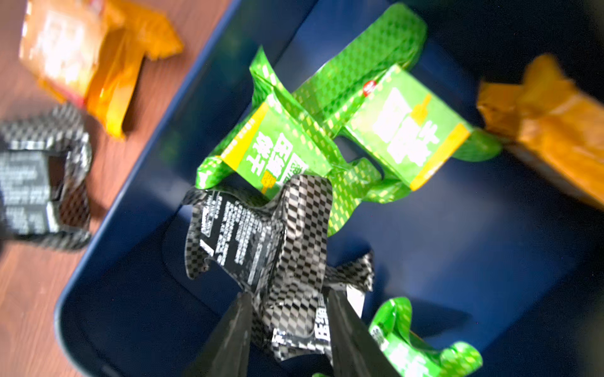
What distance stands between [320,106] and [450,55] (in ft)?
0.233

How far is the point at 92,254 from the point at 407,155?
5.52 inches

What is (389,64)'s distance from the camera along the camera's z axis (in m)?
0.102

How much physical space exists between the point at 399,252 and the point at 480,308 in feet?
0.191

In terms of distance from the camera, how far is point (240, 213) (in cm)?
9.8

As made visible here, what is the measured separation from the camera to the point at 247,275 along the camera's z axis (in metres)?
0.096

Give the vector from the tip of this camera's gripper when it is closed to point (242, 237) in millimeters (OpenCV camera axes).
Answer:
(-25, -29, 2)

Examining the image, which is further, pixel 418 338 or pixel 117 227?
pixel 418 338

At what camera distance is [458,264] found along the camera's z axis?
12.0 cm

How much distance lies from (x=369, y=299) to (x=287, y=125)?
0.106m

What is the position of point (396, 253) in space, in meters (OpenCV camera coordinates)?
(0.059, 0.036, 0.121)

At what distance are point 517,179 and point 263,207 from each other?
135mm

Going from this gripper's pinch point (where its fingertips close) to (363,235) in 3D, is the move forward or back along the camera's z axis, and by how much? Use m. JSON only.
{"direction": "forward", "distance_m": 0.026}

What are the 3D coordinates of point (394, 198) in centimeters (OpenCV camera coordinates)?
(5.0, 0.6, 10.7)

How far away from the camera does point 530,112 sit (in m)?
0.085

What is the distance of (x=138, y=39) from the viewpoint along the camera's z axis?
103mm

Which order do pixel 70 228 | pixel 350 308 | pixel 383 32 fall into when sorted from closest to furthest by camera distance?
pixel 350 308 < pixel 383 32 < pixel 70 228

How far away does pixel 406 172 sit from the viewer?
0.317ft

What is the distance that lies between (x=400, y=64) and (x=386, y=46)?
0.011m

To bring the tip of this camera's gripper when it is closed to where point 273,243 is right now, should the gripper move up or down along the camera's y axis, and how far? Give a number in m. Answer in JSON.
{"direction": "up", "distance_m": 0.028}

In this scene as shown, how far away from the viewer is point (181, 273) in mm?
134

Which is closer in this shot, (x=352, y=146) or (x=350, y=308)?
(x=350, y=308)

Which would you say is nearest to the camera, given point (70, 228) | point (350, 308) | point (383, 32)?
point (350, 308)

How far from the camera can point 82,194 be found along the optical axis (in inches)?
4.93

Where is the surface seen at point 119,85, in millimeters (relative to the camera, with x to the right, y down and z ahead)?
(-91, -49, 110)

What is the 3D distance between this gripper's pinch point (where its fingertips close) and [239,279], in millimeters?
28

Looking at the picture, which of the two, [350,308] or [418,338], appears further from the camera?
[418,338]
